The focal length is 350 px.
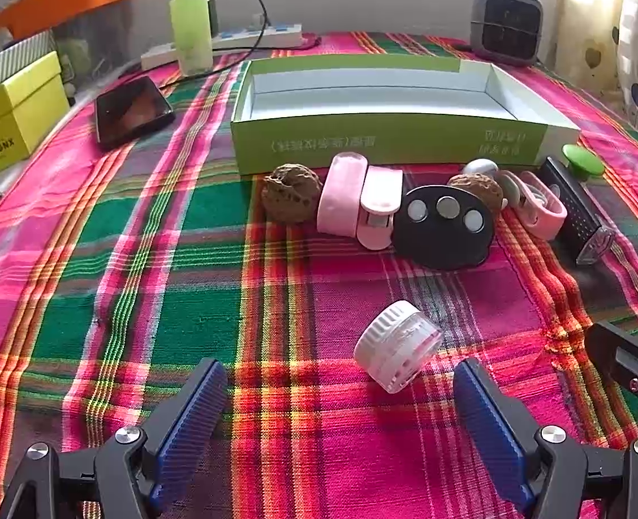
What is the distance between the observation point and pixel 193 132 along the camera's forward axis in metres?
0.25

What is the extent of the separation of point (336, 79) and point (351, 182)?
0.19 metres

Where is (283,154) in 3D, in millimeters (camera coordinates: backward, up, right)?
(-195, 61, -21)

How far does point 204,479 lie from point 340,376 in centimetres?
6.1

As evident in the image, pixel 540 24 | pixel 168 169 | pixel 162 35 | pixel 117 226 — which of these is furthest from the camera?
pixel 162 35

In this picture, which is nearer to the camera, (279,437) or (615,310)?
(279,437)

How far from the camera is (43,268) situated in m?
0.16

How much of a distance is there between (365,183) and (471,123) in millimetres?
89

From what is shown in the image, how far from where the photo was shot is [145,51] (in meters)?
0.57

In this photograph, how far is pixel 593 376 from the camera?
0.11 meters

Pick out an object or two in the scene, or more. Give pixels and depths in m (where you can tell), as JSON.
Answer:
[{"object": "power strip", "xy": [237, 41], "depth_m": 0.430}, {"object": "green bottle", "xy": [191, 21], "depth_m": 0.329}, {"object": "small white jar", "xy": [396, 346], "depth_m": 0.100}, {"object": "pink ring case", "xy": [537, 204]}, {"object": "phone", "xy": [131, 109], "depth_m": 0.285}, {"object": "green open box", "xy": [396, 135], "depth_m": 0.191}]

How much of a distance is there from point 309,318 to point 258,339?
0.86 inches

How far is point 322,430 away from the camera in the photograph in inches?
4.15

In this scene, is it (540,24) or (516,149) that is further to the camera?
(540,24)

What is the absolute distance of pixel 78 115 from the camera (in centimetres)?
34.1

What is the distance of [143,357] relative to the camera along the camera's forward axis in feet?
0.41

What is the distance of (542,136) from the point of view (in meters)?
0.19

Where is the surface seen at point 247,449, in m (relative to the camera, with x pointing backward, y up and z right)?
(-0.101, -0.062, -0.024)
